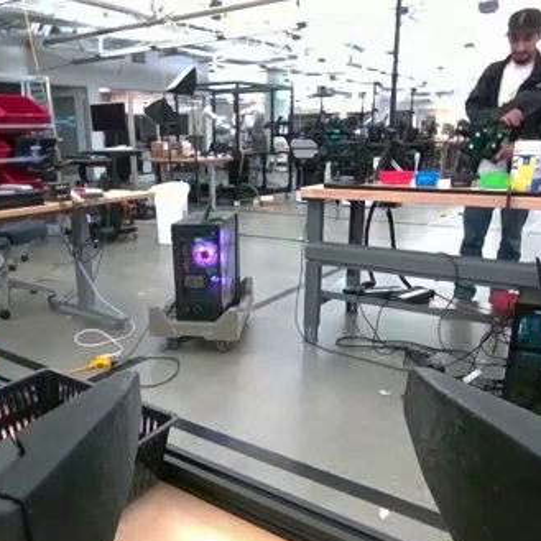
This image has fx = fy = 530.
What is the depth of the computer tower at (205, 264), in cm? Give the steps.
Physical size ≈ 52.6 cm
Opposite edges: (204, 213), (208, 321)
Size in the image = √((208 - 204)² + (321 - 213)²) = 108 px
Distance = focal length · physical size / size in the image = 530 · 52.6 / 108 = 258.1 cm
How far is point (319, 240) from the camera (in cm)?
251.2
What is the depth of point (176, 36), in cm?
467.8
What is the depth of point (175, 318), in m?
2.646
